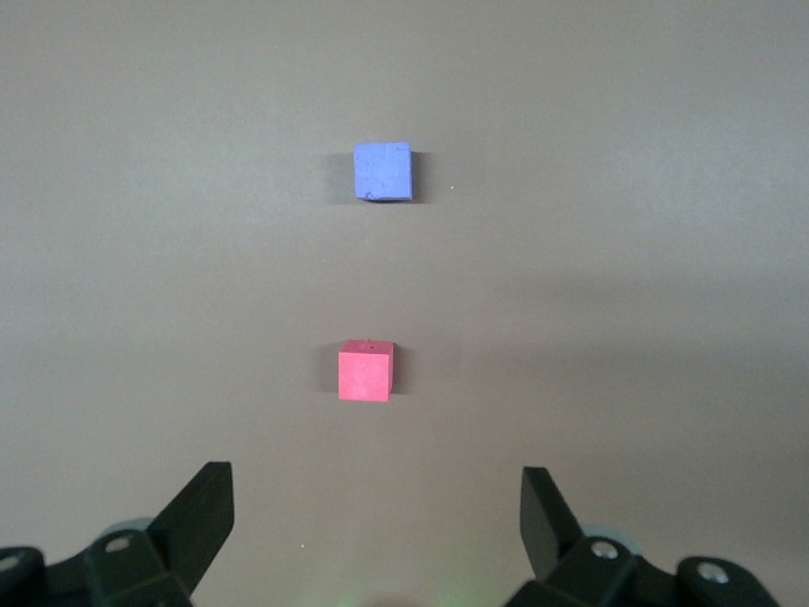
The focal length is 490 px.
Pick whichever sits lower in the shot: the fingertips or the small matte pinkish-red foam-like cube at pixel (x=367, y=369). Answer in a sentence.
The fingertips are lower in the shot.
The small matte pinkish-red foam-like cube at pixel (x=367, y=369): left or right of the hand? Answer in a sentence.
Relative to the end effector, the small matte pinkish-red foam-like cube at pixel (x=367, y=369) falls on the left.
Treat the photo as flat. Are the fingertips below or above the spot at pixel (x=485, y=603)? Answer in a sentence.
In the photo, the fingertips are above the spot at pixel (x=485, y=603).
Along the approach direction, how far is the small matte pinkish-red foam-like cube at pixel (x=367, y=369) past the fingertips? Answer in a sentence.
The axial distance from the jaws to the small matte pinkish-red foam-like cube at pixel (x=367, y=369) is 16.3 in.
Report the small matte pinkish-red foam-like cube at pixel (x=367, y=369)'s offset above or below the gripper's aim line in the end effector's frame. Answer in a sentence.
The up/down offset of the small matte pinkish-red foam-like cube at pixel (x=367, y=369) from the tool axis, in gripper coordinates, is 1.8 in down.
